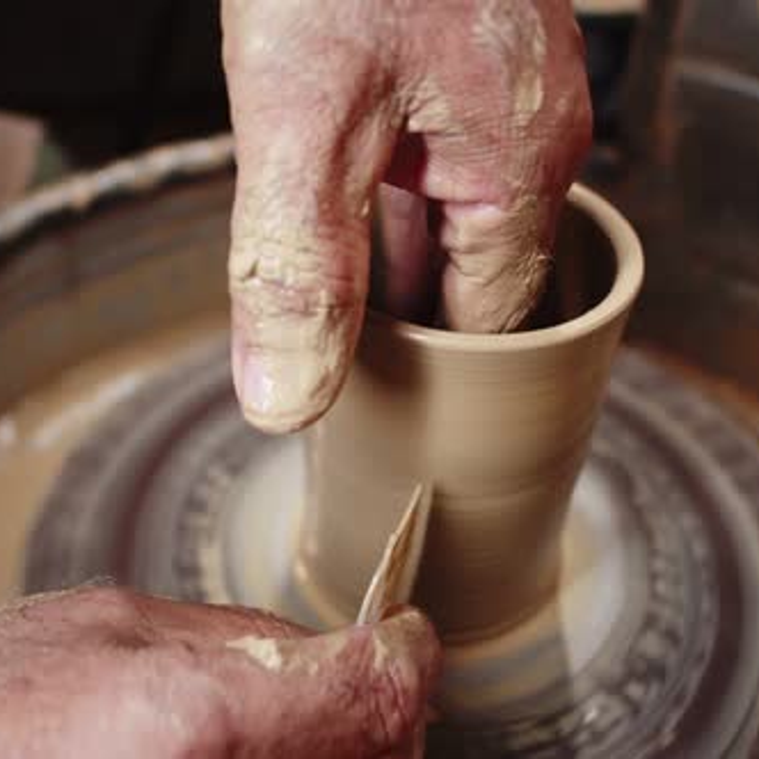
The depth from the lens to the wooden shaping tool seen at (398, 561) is 30 centimetres.
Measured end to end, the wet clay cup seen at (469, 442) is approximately 12 centimetres.
